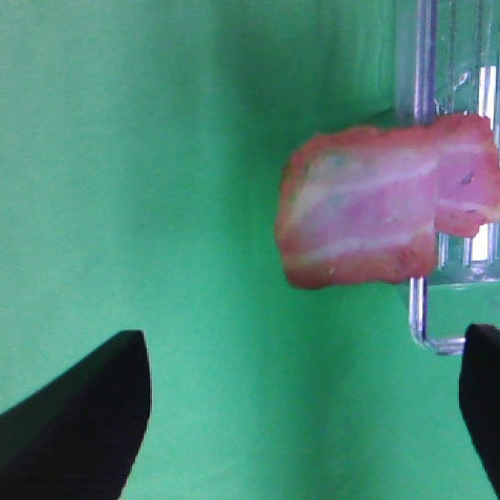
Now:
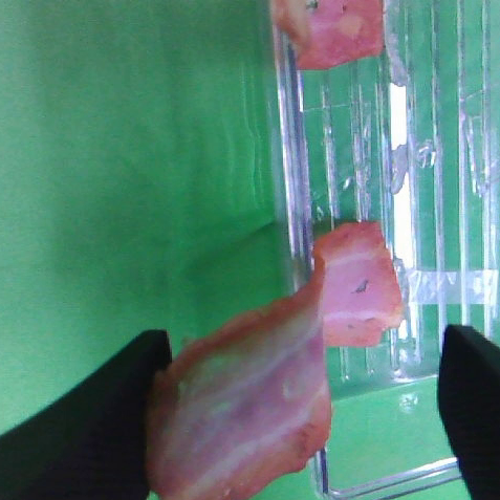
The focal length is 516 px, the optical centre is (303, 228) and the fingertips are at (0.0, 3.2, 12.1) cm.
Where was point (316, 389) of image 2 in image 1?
[421, 224]
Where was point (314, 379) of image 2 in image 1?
[421, 214]
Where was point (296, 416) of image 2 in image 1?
[398, 236]
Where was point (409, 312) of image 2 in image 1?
out of view
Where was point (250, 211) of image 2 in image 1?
[371, 96]
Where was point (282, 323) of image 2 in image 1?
[397, 149]
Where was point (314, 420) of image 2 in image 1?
[416, 250]
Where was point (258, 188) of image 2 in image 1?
[380, 75]
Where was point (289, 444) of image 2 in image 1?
[389, 256]
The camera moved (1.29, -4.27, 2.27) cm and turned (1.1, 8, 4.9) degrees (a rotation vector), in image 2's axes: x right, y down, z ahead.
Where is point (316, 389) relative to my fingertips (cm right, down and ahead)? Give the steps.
Same point in image 1: (421, 224)
Lens distortion: small
With the camera's turn undone = (421, 224) rotated by (-1.1, -8, -4.9) degrees = (347, 227)
Shift in y = 227 - 389 = -162 px
Pixels from centre = 227 - 228 = -1 px
Depth = (focal length * move down - pixels from centre * move ahead) / shift = (516 * (-4.27) - (-1) * 2.27) / (-162) = (-2203.32 - (-2.27)) / (-162) = -2201.05 / (-162) = 13.6 cm
Right of the camera = (x - centre x) * depth / focal length = (316 - 303) * 13.6 / 516 = 0.3 cm
Down from the camera = (y - centre y) * depth / focal length = (389 - 228) * 13.6 / 516 = 4.2 cm
From the fingertips = (right, down, depth) - fingertips = (0.3, 4.2, 13.6) - (0.0, 3.2, 12.1) = (0.3, 1.0, 1.5) cm
Between the fingers? maybe
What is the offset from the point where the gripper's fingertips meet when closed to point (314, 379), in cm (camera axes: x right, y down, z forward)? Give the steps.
Same point in image 1: (421, 214)
Lens distortion: small
With the camera's turn undone = (421, 214) rotated by (-1.1, -8, -4.9) degrees = (346, 217)
Shift in y = 217 - 379 = -162 px
Pixels from centre = 217 - 228 = -11 px
Depth = (focal length * move down - pixels from centre * move ahead) / shift = (516 * (-4.27) - (-11) * 2.27) / (-162) = (-2203.32 - (-24.97)) / (-162) = -2178.35 / (-162) = 13.4 cm
Right of the camera = (x - centre x) * depth / focal length = (314 - 303) * 13.4 / 516 = 0.3 cm
Down from the camera = (y - centre y) * depth / focal length = (379 - 228) * 13.4 / 516 = 3.9 cm
From the fingertips = (right, down, depth) - fingertips = (0.3, 3.9, 13.4) - (0.0, 3.2, 12.1) = (0.3, 0.7, 1.3) cm
Between the fingers? maybe
